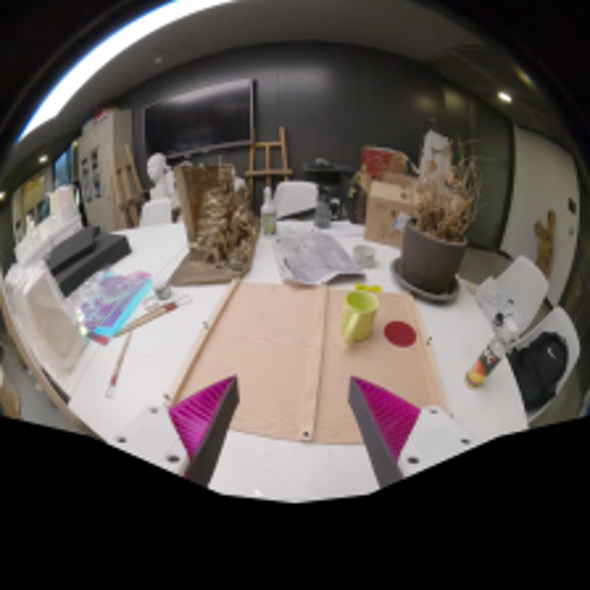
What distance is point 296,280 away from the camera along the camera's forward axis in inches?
27.41

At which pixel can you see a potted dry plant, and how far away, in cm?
[433,246], 56.4 cm

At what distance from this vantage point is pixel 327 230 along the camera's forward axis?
1095 millimetres

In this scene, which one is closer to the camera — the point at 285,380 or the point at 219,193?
the point at 285,380

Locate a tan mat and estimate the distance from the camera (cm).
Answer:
(272, 351), 50.7 cm

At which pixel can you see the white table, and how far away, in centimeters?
[449, 370], 43.9 centimeters

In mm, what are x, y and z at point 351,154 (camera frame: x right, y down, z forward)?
(616, -1560, 2176)

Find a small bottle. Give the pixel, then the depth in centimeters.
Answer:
(485,364), 34.7 centimeters

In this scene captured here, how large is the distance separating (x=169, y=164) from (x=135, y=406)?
2981mm

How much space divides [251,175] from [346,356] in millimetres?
2453

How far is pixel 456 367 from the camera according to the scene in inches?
17.42

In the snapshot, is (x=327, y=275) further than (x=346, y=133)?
No

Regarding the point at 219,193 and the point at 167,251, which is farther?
the point at 167,251

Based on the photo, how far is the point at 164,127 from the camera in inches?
73.69

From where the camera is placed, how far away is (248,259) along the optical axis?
0.796 m

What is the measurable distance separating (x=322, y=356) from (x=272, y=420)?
0.595 ft

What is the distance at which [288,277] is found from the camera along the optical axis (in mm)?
704

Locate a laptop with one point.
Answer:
[88, 256]

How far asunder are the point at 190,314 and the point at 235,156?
2365 mm

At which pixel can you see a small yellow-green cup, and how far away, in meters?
(362, 314), 0.475 meters

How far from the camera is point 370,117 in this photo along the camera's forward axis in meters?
1.883

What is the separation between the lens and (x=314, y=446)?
1.093 feet

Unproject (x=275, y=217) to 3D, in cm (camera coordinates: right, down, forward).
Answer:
(-9.3, -33.5, 97.0)
